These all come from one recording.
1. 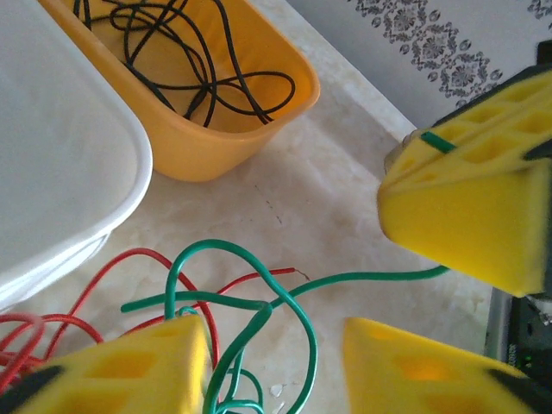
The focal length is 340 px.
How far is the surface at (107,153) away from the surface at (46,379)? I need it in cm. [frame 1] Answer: approx. 14.2 centimetres
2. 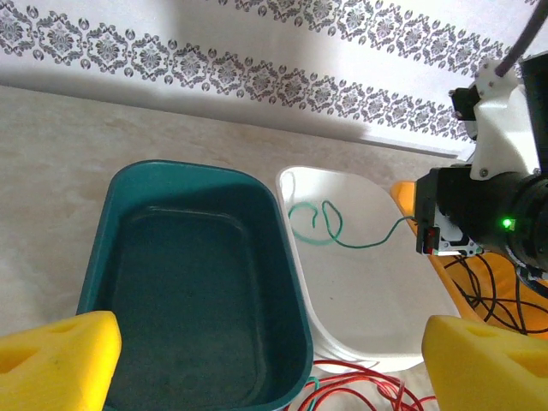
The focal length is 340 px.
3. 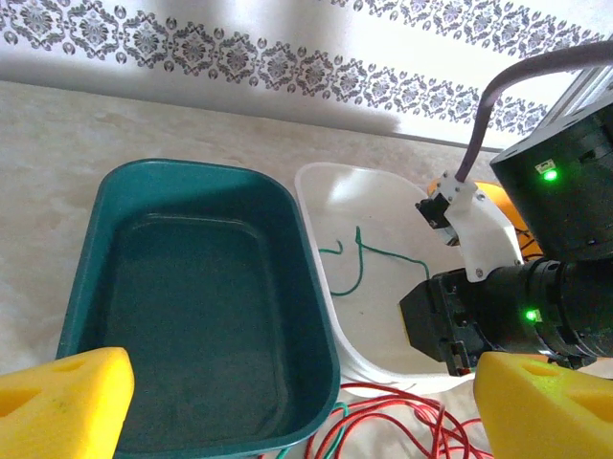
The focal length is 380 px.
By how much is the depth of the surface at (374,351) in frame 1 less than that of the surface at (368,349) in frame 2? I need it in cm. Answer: 26.2 centimetres
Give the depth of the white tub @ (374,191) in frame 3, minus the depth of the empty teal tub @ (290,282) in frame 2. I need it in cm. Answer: 15.5 centimetres
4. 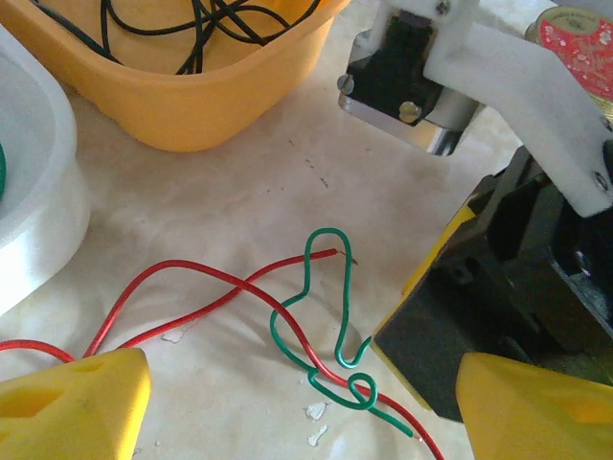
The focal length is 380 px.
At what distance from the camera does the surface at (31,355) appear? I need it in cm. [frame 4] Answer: approx. 15.6 centimetres
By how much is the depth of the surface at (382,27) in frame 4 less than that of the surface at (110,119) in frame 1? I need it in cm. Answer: 7.2 centimetres
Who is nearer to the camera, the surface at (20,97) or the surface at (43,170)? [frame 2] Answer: the surface at (43,170)
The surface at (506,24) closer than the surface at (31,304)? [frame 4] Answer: nope
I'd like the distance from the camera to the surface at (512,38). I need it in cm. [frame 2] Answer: approx. 61.2 centimetres
